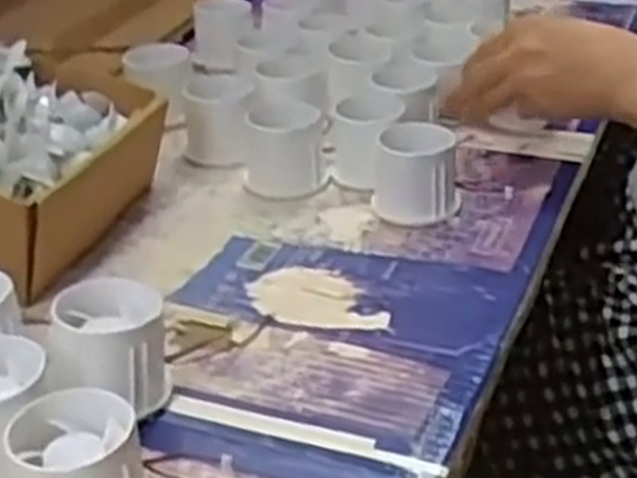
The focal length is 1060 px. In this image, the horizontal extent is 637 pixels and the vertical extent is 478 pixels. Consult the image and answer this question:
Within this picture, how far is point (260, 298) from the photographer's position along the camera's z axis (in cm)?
61.8

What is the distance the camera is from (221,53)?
3.021 feet

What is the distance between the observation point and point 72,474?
1.410 feet

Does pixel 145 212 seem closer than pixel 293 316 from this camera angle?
No

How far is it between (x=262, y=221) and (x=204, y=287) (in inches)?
3.21

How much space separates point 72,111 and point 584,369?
0.415 metres

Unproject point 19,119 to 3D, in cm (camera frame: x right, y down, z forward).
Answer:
(-19.6, -8.0, 72.0)

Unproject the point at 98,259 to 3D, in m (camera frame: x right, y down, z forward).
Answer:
(-0.133, 0.012, 0.669)

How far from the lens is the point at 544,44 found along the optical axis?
0.687 meters

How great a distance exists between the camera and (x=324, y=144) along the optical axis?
0.773 metres

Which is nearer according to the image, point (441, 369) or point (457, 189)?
point (441, 369)

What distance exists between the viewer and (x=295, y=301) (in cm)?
60.9

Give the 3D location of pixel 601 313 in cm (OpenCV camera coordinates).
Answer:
(21.7, 5.8, 80.4)

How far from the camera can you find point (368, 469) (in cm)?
49.2

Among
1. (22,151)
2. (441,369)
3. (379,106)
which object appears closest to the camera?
(441,369)

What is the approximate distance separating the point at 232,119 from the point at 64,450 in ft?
1.154

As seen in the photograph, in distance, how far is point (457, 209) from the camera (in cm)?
68.1

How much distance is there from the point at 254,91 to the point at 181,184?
0.273 feet

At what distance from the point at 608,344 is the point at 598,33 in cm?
24.2

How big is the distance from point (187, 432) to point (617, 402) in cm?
38.6

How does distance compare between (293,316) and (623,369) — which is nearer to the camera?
(293,316)

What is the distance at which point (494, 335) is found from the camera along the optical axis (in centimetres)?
57.1

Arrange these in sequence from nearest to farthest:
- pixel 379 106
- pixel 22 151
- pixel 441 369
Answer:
pixel 441 369, pixel 22 151, pixel 379 106
